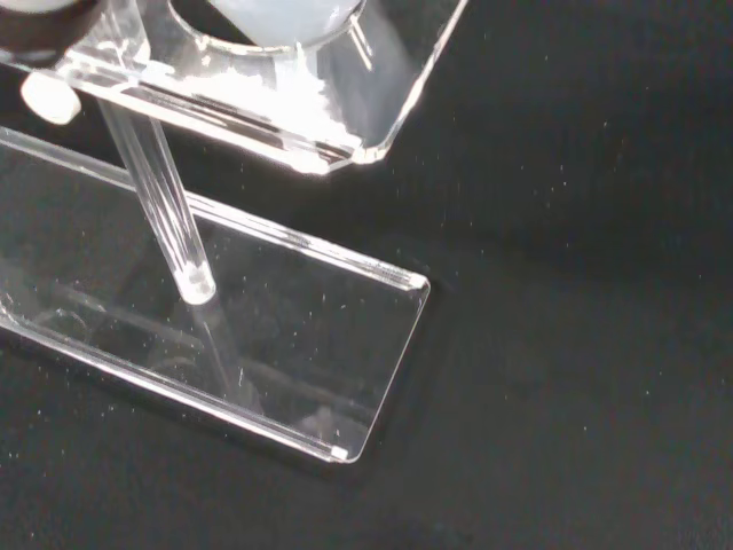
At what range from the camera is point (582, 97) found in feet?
1.328

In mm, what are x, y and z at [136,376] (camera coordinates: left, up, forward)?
(102, -44, 309)

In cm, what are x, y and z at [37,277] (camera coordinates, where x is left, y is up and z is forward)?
(15.7, -0.1, 33.3)

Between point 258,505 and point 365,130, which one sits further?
point 258,505

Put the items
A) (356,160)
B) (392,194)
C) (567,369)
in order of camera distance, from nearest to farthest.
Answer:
(356,160) < (567,369) < (392,194)

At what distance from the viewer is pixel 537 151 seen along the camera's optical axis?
1.258 feet

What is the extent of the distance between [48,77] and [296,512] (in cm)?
18.9

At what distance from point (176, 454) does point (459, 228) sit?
17.2 centimetres

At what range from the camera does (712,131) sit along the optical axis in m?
0.394

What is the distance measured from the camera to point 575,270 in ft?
1.129

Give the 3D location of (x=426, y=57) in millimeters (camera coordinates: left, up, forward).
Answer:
(-13, 48, 156)

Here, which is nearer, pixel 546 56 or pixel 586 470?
pixel 586 470

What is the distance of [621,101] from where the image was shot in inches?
15.92

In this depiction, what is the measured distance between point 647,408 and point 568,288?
0.066 meters

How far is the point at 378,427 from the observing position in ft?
0.987

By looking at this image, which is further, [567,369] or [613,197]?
[613,197]

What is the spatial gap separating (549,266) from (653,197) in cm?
7.4

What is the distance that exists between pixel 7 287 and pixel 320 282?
0.145 metres

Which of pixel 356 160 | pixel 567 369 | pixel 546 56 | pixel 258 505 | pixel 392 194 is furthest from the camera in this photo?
pixel 546 56

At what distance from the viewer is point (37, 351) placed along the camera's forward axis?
1.032 feet

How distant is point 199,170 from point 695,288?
25.7 centimetres

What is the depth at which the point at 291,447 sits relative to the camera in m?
0.295

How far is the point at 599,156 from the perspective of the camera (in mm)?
383
